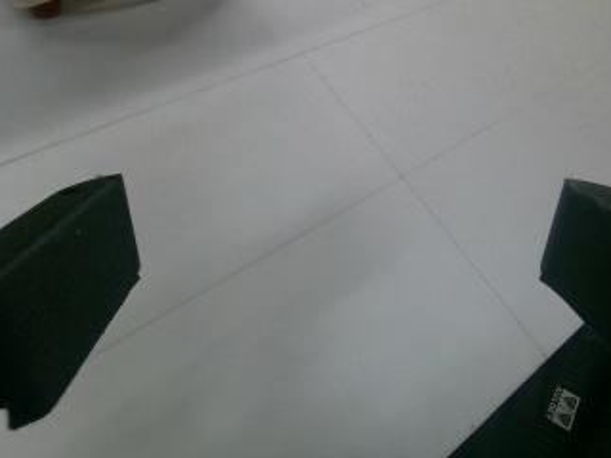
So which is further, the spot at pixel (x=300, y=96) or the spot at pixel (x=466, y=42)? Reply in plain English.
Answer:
The spot at pixel (x=466, y=42) is farther.
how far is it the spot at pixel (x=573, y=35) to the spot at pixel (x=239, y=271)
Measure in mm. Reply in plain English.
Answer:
About 284 millimeters.
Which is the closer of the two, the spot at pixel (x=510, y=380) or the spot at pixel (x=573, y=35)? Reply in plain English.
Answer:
The spot at pixel (x=510, y=380) sits closer.
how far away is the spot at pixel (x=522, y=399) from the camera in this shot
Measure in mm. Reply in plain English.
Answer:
Looks like 174 millimeters.
